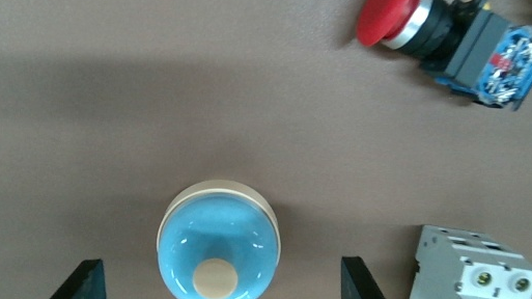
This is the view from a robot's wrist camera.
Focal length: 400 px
Q: If the photo were rotated 90 degrees clockwise, which would be further right: the red pushbutton at (444, 34) or the white circuit breaker at (475, 278)?
A: the red pushbutton
Q: Zoomed in at the top of this image and scrolling down, which of the white circuit breaker at (475, 278) or the red pushbutton at (444, 34) comes into view first?
A: the red pushbutton
